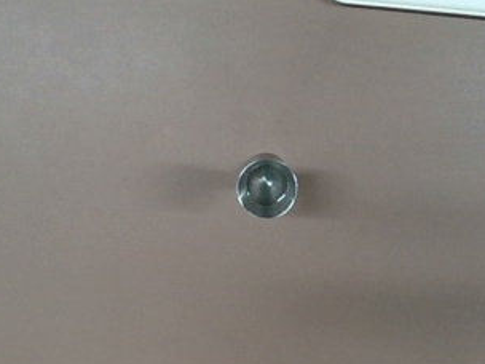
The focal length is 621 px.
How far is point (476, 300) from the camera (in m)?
0.612
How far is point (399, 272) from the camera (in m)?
0.610
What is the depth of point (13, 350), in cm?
63.8
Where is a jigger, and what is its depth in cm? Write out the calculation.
Location: (267, 187)
Opposite edges: (267, 155), (267, 217)
Size in pixels = 217 - 155 = 62 px
True size ~ 4.9 cm
Distance = focal length * true size / size in pixels = 621 * 4.9 / 62 = 49.1 cm
